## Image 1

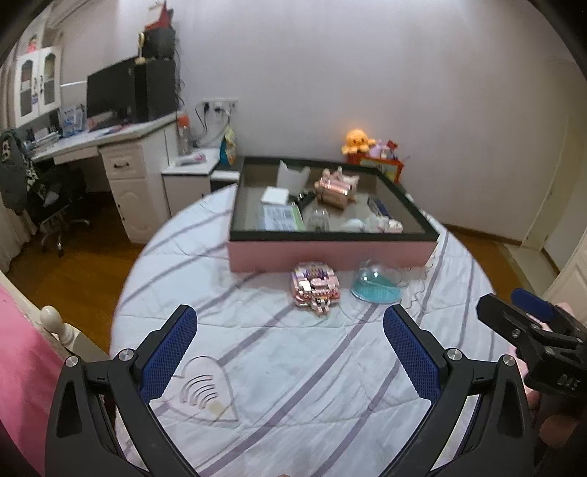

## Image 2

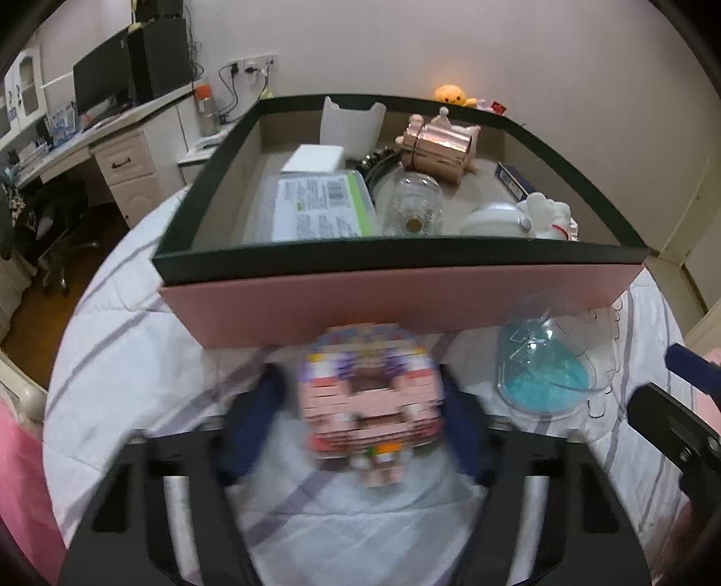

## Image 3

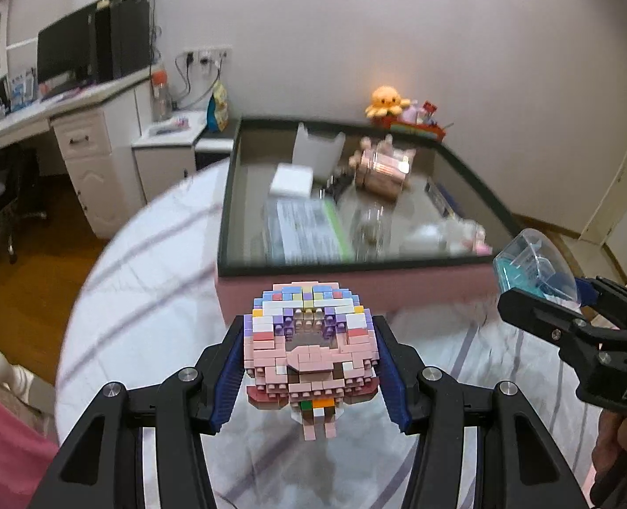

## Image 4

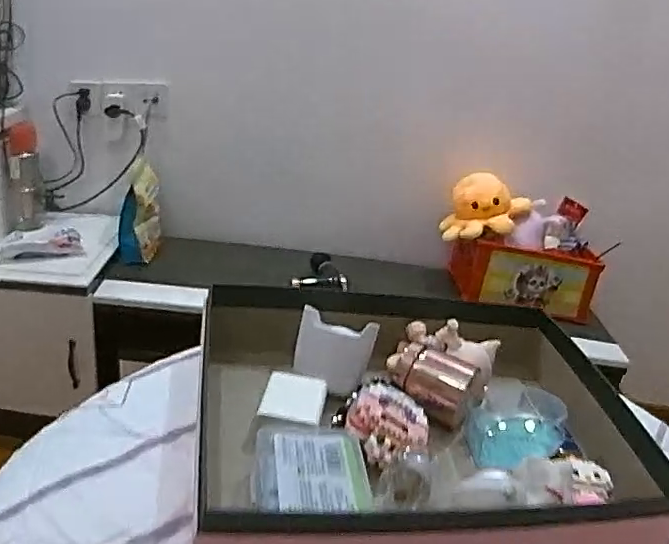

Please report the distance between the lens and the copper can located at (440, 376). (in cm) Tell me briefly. About 40.6 cm.
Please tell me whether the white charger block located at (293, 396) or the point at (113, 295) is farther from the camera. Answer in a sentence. It would be the point at (113, 295).
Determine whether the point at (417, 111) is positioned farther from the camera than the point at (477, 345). Yes.
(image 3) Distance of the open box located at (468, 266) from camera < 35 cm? Yes.
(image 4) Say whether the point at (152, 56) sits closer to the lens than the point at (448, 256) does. Yes.
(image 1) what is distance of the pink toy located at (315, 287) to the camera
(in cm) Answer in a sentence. That's 23.0 cm.
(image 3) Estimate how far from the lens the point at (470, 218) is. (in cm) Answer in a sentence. The depth is 29.3 cm.
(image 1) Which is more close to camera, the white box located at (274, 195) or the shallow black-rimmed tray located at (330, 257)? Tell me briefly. Going with the shallow black-rimmed tray.
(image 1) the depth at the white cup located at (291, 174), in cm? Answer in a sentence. Its depth is about 37.1 cm.
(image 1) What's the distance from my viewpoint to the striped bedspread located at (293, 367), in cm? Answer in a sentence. I'd estimate 17.8 cm.
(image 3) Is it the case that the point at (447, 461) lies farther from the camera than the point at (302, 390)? No.
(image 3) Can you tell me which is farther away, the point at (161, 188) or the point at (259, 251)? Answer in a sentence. That's the point at (161, 188).
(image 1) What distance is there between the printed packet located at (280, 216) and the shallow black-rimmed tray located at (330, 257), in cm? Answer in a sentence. I get 8.5 cm.
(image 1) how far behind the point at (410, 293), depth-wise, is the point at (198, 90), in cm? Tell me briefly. 86.1 cm more distance.
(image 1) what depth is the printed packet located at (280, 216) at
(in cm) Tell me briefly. 29.4 cm or so.
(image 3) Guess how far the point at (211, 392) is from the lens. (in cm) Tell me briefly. Depth: 6.9 cm.
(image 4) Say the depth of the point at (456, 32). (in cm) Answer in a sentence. That's 136.4 cm.
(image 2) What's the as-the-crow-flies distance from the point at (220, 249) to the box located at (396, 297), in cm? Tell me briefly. Close to 6.3 cm.
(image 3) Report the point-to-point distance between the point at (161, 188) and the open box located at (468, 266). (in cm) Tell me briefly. 124.4 cm or so.
